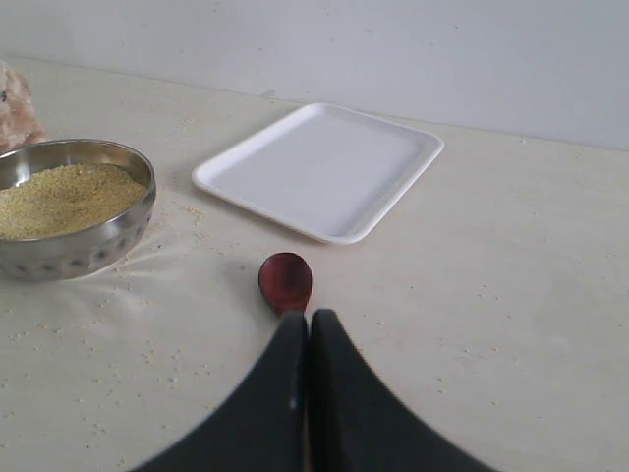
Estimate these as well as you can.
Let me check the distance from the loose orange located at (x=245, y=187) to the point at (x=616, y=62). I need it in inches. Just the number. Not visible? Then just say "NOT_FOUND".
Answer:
NOT_FOUND
